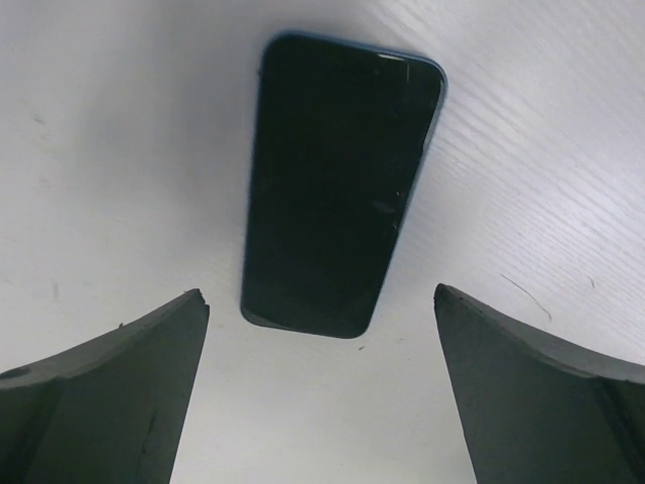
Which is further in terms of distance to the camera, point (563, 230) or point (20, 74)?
point (563, 230)

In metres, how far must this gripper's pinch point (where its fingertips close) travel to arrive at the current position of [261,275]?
0.061

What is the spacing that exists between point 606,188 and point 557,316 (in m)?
0.077

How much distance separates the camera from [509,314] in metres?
0.215

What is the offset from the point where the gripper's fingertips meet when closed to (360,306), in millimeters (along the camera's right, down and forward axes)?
(21, 14, 62)

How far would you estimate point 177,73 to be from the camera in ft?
0.503

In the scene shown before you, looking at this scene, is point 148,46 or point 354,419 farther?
point 354,419

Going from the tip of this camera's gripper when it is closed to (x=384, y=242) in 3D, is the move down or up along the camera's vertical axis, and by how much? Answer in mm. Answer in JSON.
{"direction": "up", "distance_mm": 20}

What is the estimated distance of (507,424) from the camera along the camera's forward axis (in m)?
0.091

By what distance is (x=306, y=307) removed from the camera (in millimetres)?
212

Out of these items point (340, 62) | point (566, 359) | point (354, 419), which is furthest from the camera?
point (354, 419)

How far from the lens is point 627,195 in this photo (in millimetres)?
176

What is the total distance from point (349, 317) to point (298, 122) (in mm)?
108

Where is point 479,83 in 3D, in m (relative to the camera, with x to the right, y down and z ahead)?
(0.061, -0.064, 0.152)

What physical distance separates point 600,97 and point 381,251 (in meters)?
0.109

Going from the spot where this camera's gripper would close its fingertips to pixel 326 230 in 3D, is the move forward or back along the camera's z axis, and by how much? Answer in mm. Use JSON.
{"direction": "forward", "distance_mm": 37}

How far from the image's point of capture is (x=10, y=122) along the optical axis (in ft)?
0.542

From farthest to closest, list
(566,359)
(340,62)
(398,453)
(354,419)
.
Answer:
(398,453)
(354,419)
(340,62)
(566,359)

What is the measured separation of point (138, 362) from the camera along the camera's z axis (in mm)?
95

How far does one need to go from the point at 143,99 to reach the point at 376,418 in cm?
23.6

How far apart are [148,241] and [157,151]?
1.91 inches

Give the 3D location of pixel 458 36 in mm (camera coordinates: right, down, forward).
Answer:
(50, -78, 144)

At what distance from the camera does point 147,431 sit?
0.099m

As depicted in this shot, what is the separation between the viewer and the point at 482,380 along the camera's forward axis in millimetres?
105

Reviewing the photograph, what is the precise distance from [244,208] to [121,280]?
0.084 metres

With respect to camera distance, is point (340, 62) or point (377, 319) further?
point (377, 319)

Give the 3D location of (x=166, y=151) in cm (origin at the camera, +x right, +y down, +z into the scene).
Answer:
(-6.8, -4.2, 17.1)
